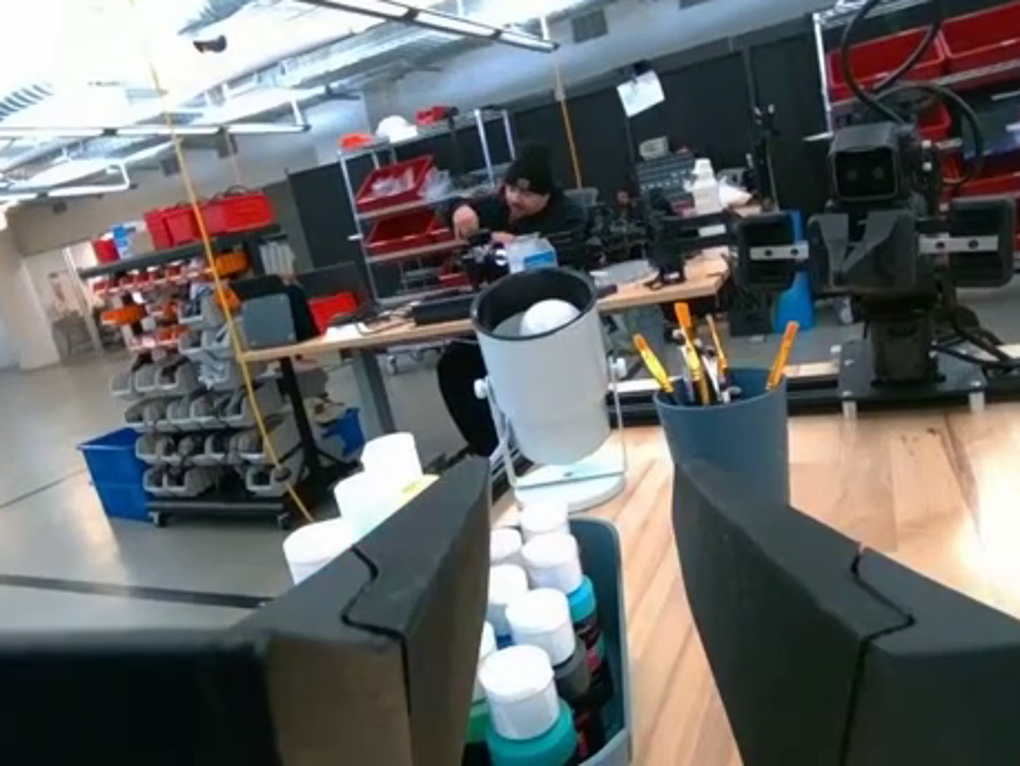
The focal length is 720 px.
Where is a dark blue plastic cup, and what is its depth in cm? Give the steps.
Pixel: (729, 435)
Opposite edges: (667, 438), (788, 434)
Apparent size = sqrt((788 - 667)**2 + (438 - 434)**2) = 121 px
Physical size ~ 7.5 cm
Depth = focal length * physical size / apparent size = 720 * 7.5 / 121 = 44.6 cm
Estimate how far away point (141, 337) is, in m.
3.215
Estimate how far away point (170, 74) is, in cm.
507.1
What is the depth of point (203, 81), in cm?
510.7
